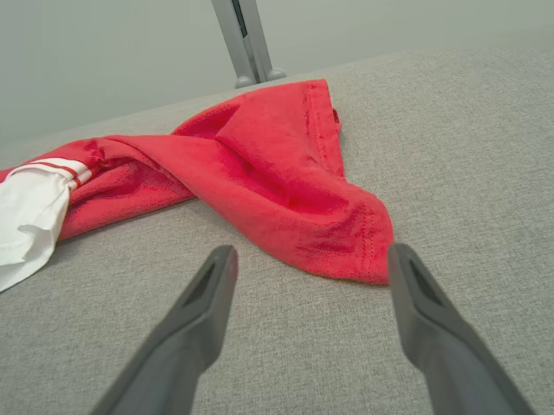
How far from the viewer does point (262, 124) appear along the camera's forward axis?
10.70 inches

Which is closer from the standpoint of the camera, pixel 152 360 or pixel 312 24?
pixel 152 360

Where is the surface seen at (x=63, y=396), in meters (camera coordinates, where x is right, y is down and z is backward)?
(-0.119, 0.106, -0.210)

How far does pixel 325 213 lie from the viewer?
228mm

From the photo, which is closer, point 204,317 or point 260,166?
point 204,317

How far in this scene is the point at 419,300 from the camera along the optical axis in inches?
3.30

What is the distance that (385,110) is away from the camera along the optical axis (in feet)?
1.117

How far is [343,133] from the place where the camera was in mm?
326

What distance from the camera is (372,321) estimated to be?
0.650ft

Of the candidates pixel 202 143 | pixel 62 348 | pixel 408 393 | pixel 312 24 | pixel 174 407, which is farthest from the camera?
pixel 312 24

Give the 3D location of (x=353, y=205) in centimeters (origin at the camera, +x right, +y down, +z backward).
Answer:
(4.5, -0.1, -22.0)

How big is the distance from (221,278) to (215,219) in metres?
0.186

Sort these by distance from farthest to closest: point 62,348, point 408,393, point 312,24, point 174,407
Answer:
point 312,24 → point 62,348 → point 408,393 → point 174,407

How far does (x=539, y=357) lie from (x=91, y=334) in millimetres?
246

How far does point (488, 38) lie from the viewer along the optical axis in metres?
0.426

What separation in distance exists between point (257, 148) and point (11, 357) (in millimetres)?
203

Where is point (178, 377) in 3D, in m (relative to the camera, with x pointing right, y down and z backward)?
(-0.018, 0.032, -0.070)

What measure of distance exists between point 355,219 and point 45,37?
2.681 ft

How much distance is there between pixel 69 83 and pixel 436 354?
93.6 centimetres

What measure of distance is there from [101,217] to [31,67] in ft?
2.288

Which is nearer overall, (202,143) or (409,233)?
(409,233)

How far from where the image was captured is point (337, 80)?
415 millimetres

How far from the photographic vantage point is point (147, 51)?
0.790 meters
